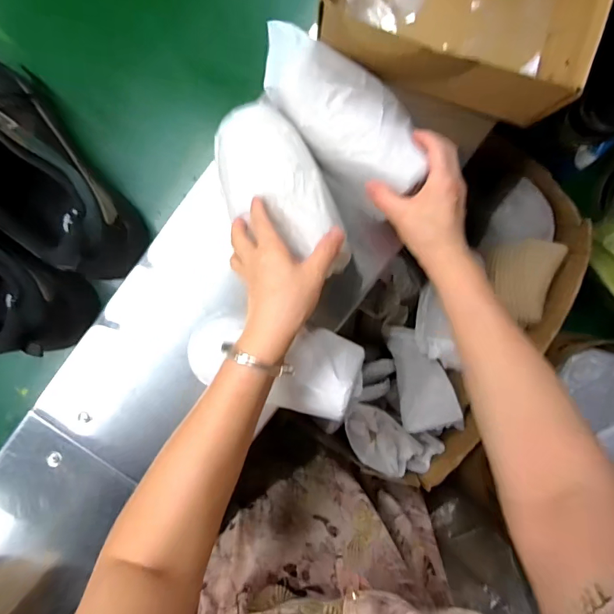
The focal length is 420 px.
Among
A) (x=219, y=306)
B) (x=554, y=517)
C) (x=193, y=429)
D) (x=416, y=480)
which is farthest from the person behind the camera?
(x=416, y=480)

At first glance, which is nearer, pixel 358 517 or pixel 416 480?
pixel 358 517

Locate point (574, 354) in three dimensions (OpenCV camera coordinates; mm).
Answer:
(522, 93, 813)

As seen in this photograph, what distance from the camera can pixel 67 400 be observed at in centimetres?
50.6

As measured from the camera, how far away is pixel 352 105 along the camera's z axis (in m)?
0.430

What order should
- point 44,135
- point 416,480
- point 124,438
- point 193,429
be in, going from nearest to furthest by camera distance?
point 193,429 < point 44,135 < point 124,438 < point 416,480

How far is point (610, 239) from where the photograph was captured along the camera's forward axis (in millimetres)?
1067

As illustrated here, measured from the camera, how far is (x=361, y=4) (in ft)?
1.513

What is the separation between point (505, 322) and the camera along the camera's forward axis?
0.345 metres

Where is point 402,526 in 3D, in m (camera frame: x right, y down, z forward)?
(0.166, 0.383, 0.726)

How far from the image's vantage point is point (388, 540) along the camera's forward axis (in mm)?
648

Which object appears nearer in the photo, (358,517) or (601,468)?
(601,468)

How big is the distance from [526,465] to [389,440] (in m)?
0.498

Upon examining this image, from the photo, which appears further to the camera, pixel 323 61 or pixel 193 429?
pixel 323 61

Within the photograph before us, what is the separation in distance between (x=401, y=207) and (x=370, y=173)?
50 millimetres

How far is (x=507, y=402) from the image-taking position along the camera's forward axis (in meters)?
0.333

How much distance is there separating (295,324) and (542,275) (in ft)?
1.796

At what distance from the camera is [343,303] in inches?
20.42

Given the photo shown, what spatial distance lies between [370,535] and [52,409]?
50.9 centimetres

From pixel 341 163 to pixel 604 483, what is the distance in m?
0.359

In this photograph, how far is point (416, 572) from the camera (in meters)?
0.643

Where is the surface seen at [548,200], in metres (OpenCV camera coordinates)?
(0.452, -0.200, 0.780)

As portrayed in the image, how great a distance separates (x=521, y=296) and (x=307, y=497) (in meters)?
0.524
